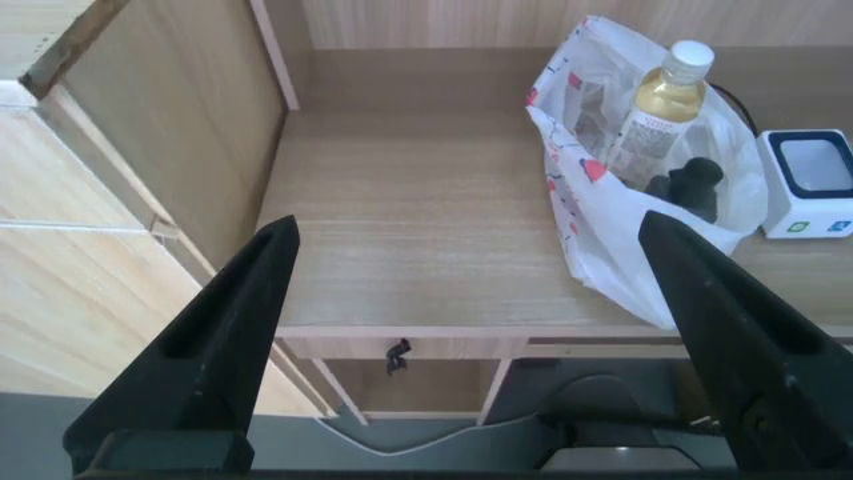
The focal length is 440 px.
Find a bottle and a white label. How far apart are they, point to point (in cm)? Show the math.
Bottle: pixel (671, 91), depth ≈ 41.7 cm
White label: pixel (647, 138), depth ≈ 45.4 cm
Difference across the image ≈ 3.5 cm
Depth difference = 45.4 − 41.7 = 3.7 cm
Total distance = √(difference across the image² + depth difference²) = √(3.5² + 3.7²) = 5.1 cm
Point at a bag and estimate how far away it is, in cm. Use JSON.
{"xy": [581, 92], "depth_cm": 57.3}
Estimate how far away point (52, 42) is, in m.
0.270
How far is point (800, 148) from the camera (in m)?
0.489
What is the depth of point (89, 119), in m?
0.296
